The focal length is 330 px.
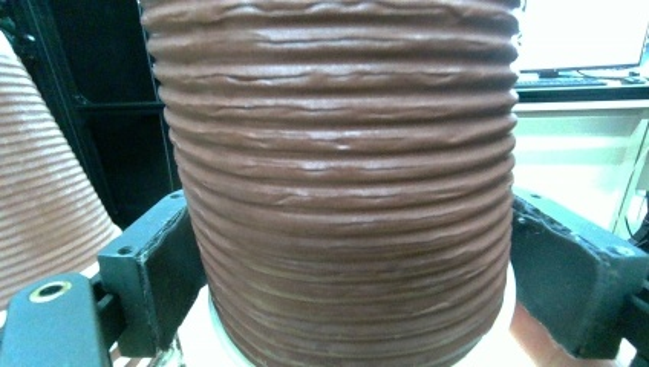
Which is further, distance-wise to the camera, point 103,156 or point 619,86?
point 103,156

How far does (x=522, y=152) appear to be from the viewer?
4.654 feet

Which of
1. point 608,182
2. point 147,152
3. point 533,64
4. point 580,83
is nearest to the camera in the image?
point 580,83

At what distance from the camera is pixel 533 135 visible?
138.4 centimetres

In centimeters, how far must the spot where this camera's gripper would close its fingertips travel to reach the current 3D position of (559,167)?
165.1

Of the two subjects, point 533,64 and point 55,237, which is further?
point 533,64

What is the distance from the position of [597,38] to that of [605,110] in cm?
43.4

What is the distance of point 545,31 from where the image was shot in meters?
1.52

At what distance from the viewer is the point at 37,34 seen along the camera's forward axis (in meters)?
1.04

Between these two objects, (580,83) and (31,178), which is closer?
(31,178)

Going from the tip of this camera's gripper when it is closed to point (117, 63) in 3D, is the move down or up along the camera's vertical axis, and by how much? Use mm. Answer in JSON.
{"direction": "up", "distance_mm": 430}

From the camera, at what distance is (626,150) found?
4.436ft

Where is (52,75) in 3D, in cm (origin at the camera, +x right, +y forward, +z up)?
(-89.8, 109.6, 35.7)

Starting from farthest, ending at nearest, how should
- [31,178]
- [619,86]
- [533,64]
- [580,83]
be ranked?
[533,64]
[580,83]
[619,86]
[31,178]

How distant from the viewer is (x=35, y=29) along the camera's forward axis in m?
1.03

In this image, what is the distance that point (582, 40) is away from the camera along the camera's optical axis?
4.955 feet

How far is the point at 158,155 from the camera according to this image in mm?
1275

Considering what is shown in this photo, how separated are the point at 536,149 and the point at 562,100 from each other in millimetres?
460

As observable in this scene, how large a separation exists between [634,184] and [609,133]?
9.49 inches

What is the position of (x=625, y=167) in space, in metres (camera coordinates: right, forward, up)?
(1.256, 1.375, 0.065)

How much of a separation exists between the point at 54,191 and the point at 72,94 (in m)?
1.32

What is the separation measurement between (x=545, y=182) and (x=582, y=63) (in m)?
0.61

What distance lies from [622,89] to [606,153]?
52.5 centimetres

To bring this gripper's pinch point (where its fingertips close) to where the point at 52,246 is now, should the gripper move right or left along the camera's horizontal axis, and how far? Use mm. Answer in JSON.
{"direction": "left", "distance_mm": 129}

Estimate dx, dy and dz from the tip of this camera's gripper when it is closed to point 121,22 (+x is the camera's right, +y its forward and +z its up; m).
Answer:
(-0.689, 1.000, 0.550)

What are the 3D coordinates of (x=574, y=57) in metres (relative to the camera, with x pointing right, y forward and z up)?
(1.172, 1.539, 0.588)

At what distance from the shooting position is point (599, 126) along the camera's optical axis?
133.1 centimetres
